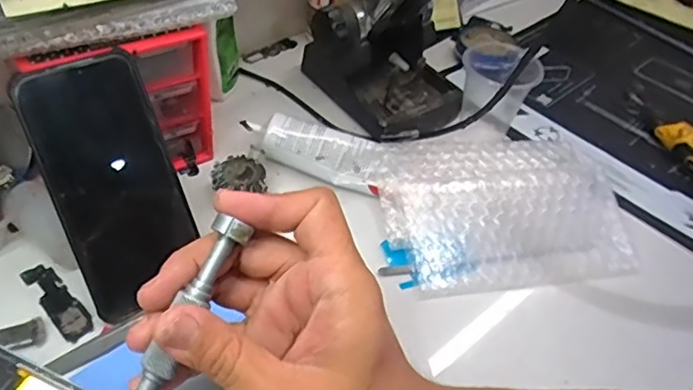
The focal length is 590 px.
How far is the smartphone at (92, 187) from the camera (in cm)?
38.3
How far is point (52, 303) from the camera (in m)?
0.39
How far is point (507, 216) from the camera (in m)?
0.44
